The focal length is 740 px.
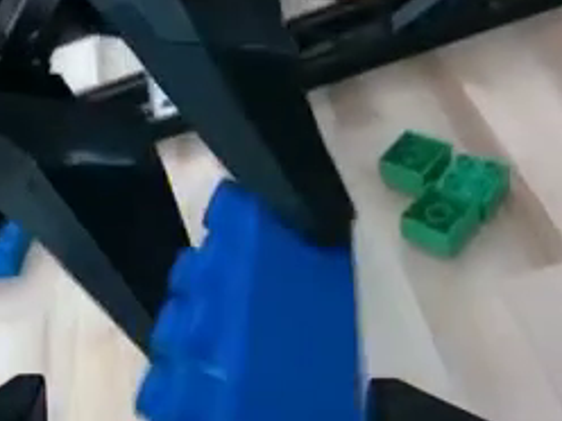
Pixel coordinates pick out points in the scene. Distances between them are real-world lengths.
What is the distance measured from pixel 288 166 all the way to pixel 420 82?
18.12 inches

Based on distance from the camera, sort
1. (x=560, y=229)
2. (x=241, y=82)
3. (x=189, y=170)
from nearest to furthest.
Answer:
(x=241, y=82), (x=560, y=229), (x=189, y=170)

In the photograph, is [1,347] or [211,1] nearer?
[211,1]

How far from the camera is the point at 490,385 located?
0.387 m

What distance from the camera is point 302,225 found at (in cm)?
11.8

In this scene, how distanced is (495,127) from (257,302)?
44.1cm

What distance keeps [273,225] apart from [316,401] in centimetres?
3.3

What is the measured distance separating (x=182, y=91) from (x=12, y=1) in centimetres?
5.9

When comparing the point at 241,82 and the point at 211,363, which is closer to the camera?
the point at 211,363

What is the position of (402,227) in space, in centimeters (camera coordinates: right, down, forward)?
(6.9, 1.1, 45.5)

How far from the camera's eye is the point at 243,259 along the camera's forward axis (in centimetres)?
10.8

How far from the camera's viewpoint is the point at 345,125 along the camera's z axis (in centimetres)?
54.8

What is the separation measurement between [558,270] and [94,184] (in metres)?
0.341

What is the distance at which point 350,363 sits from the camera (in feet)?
0.334

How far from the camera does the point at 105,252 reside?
13.8 centimetres

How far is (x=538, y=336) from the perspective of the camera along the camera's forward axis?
40.3cm

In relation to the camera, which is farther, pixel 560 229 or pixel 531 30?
pixel 531 30

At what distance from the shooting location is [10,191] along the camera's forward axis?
0.145 metres

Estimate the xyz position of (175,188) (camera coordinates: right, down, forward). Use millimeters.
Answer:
(-78, -16, 539)

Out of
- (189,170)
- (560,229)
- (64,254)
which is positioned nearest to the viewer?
(64,254)

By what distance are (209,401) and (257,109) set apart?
5.1cm

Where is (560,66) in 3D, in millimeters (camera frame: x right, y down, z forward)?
(183, -94, 544)

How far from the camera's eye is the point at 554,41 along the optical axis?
0.562 metres
